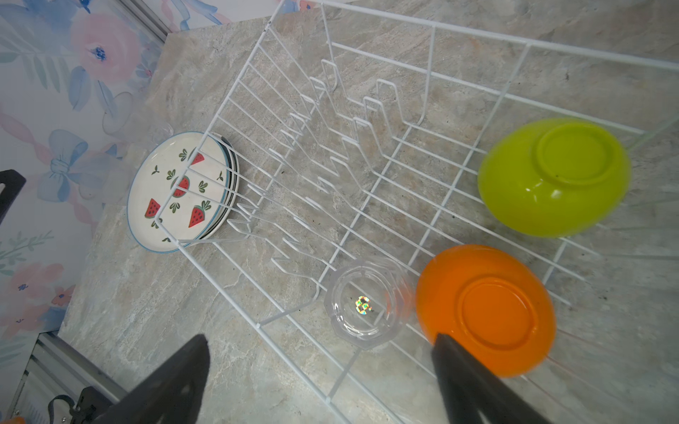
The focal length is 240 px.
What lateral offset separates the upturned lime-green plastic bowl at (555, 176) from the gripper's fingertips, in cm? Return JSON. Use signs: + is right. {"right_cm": 19.5}
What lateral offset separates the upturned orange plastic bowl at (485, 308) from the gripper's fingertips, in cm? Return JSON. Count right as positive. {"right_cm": 13.8}
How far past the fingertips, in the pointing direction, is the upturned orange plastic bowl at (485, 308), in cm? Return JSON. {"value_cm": 7.9}
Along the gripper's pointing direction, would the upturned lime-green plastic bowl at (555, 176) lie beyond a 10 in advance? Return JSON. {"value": false}
